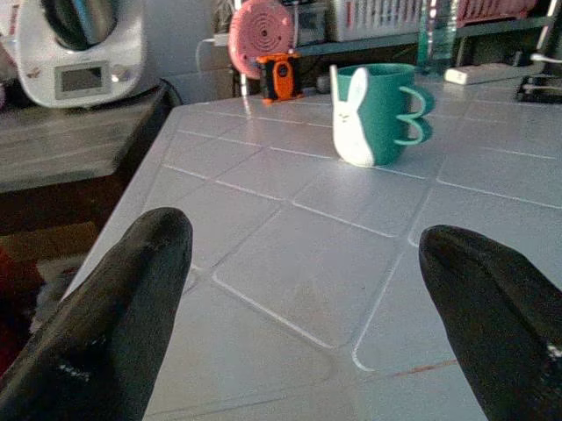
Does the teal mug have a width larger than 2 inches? Yep
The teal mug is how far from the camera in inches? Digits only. 12.3
